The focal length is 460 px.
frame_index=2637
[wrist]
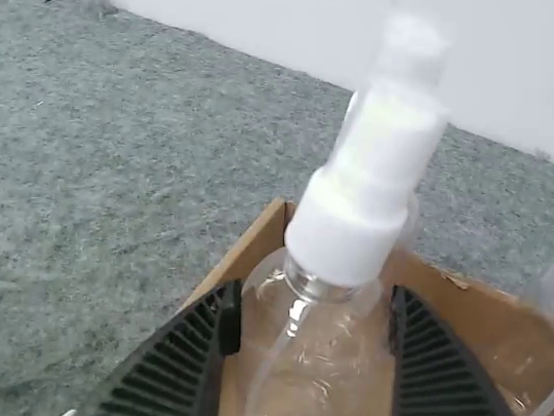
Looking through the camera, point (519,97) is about 39.4 centimetres away.
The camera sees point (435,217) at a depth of 34.3 centimetres.
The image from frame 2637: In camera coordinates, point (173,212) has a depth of 30.9 centimetres.
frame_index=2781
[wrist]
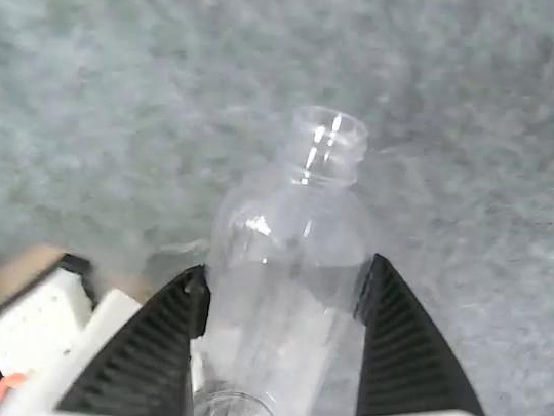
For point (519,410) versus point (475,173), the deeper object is point (519,410).
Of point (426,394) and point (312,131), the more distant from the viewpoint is point (312,131).
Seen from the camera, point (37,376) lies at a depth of 23.6 centimetres.
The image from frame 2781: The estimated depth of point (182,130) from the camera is 20.4 centimetres.
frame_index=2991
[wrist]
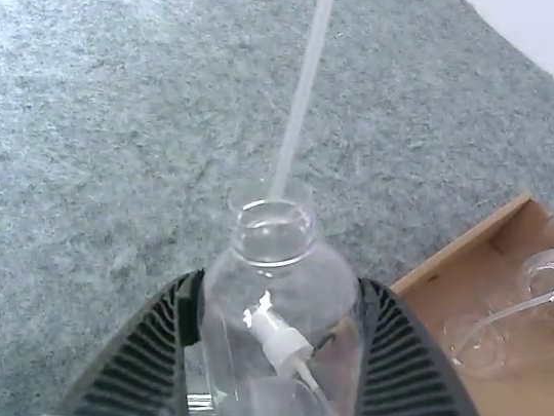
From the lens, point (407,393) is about 8.6 centimetres away.
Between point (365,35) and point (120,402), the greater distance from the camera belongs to point (365,35).
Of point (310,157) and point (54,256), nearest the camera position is point (54,256).
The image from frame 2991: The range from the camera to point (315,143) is 32.9 centimetres.
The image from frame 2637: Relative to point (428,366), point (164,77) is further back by 33.1 centimetres.
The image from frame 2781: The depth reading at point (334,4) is 17.8 centimetres.
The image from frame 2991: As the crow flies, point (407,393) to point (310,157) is 24.6 centimetres.
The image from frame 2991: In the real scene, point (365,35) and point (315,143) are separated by 12.8 centimetres, point to point.
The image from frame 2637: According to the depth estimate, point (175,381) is 9.3 centimetres from the camera.
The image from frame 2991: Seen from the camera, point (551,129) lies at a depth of 36.3 centimetres.
